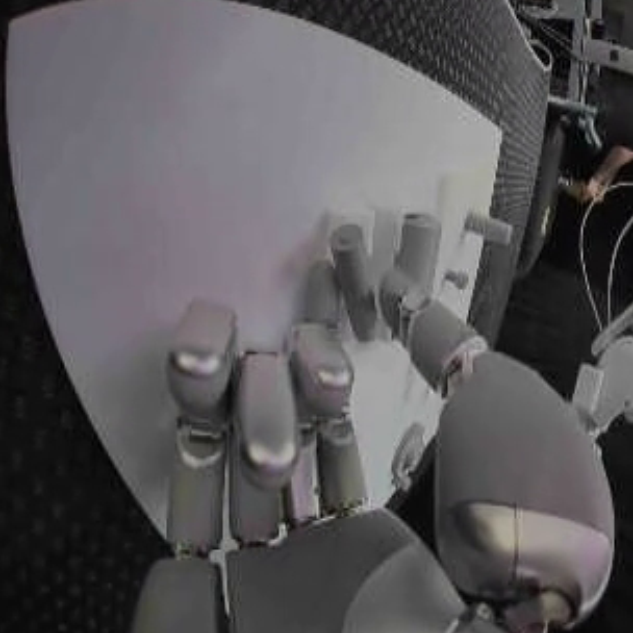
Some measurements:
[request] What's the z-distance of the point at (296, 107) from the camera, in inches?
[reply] It's roughly 4.0 in from the lens.
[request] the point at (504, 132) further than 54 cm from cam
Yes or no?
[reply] No
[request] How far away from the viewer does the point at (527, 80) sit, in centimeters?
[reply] Depth: 29.0 cm.
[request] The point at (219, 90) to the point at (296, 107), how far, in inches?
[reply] The distance is about 1.3 in.
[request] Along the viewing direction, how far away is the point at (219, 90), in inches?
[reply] Depth: 3.2 in.
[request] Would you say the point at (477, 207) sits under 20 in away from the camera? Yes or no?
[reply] Yes
